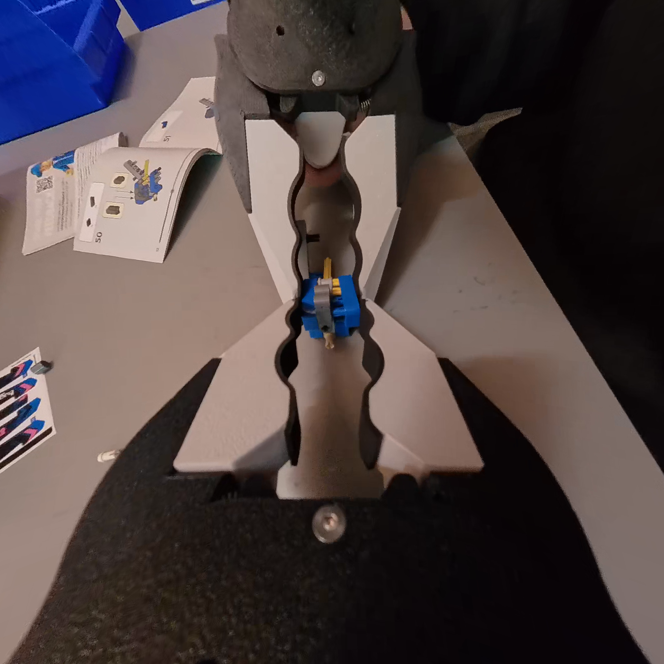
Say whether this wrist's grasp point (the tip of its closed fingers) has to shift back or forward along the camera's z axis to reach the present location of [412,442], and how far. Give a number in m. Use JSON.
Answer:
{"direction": "back", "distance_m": 0.084}

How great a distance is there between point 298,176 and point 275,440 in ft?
0.40

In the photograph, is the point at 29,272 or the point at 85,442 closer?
the point at 85,442

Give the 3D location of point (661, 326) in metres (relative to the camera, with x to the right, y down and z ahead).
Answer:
(0.163, -0.002, 0.138)

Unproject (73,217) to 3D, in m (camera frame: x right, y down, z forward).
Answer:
(-0.251, -0.111, 0.270)

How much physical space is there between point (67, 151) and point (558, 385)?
0.53 m

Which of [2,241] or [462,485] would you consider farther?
[2,241]

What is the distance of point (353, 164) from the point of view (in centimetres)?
13.6

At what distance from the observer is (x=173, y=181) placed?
23.5 centimetres

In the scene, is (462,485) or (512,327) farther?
(512,327)

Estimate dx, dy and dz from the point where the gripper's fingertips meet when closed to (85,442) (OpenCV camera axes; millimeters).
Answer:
(-156, 84, 24)

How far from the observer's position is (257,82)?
123mm

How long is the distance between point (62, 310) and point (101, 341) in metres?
0.06

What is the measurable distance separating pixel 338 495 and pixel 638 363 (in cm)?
16.4

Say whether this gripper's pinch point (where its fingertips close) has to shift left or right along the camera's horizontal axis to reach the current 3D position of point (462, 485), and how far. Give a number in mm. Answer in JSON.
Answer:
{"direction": "right", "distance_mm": 28}

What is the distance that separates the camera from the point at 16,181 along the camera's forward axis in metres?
0.32

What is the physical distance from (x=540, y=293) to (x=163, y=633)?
0.20 metres

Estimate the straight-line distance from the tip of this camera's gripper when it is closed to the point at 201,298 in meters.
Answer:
0.11

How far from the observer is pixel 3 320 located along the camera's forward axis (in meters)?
0.23

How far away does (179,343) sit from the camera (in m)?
0.19

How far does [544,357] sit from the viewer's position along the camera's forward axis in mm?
148

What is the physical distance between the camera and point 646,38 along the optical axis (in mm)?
133

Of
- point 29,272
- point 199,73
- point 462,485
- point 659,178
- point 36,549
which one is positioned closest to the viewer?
point 462,485

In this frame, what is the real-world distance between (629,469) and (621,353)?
5.6cm

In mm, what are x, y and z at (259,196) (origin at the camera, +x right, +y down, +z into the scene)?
(-36, -67, 138)

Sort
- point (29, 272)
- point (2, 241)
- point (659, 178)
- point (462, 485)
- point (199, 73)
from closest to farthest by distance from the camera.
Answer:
1. point (462, 485)
2. point (659, 178)
3. point (29, 272)
4. point (2, 241)
5. point (199, 73)

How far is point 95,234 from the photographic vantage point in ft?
0.82
